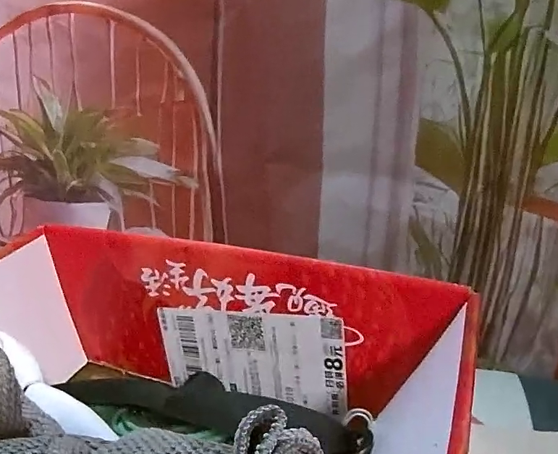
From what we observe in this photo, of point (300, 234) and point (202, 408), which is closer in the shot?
point (202, 408)

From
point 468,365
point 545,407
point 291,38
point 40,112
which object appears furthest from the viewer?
point 40,112

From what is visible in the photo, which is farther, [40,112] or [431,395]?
[40,112]

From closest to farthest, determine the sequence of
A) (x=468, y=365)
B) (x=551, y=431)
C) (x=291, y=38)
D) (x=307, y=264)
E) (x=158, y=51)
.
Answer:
(x=468, y=365) < (x=307, y=264) < (x=551, y=431) < (x=291, y=38) < (x=158, y=51)

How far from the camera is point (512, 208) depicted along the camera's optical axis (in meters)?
0.51

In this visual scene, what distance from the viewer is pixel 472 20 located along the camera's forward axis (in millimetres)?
463

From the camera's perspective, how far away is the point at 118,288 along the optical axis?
14.75 inches

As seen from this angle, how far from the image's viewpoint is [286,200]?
591 mm

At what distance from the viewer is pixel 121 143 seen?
621 mm

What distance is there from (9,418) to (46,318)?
0.19m

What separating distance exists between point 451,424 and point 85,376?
0.30 metres

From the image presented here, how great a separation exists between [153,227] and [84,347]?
262 millimetres

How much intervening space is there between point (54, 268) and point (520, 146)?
1.395ft

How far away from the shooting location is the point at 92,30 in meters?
0.58

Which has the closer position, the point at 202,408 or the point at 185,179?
the point at 202,408

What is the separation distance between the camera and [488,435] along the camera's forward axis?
35.8 cm

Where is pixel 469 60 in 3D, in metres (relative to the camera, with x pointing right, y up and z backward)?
(0.176, 0.164, -0.477)

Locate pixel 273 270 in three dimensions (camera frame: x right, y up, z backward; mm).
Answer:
(-3, -26, -326)

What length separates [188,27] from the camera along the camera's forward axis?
54.9 cm

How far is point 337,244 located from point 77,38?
1.274ft

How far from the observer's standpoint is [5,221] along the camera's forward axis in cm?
72.4

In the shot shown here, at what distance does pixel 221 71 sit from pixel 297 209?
17.0 cm

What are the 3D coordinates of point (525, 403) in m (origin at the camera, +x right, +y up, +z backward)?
(0.205, -0.137, -0.398)
